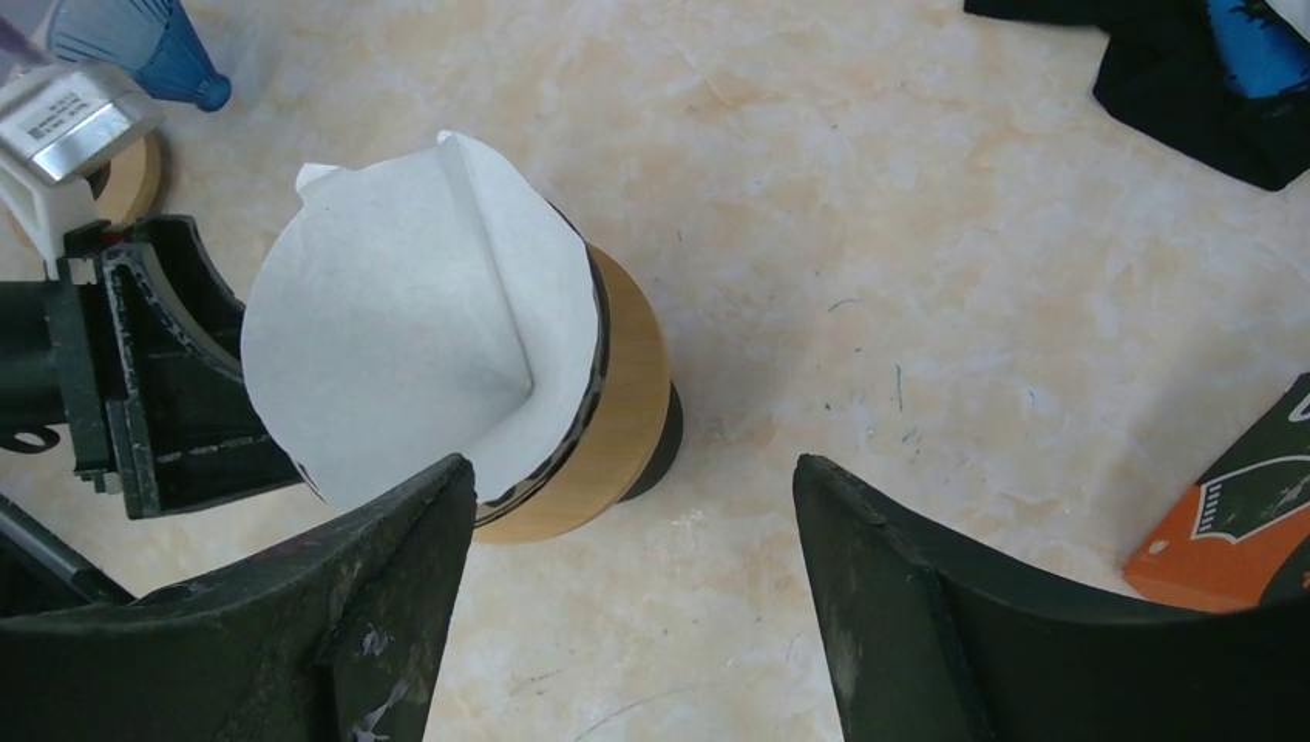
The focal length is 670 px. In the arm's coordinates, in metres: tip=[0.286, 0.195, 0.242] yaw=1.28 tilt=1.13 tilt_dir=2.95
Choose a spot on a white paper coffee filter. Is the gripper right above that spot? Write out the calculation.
White paper coffee filter: pixel (420, 328)
Where the gripper would land: (726, 515)
Error right in the image ≈ -0.080 m
Error up in the image ≈ 0.050 m
Image right, in the arm's axes = (cos(yaw), sin(yaw)) = (cos(1.28), sin(1.28)) = (0.287, 0.958)
Image up, in the arm's axes = (-sin(yaw), cos(yaw)) = (-0.958, 0.287)
Move = error right × image right + error up × image up = -0.080 × (0.287, 0.958) + 0.050 × (-0.958, 0.287) = (-0.071, -0.062) m
Target = tip + move = (0.286, 0.195) + (-0.071, -0.062) = (0.215, 0.133) m
Distance to move = √((-0.071)² + (-0.062)²) = 0.094 m
Lined up (within 0.02 m)? 0.094 ≥ 0.02, so no
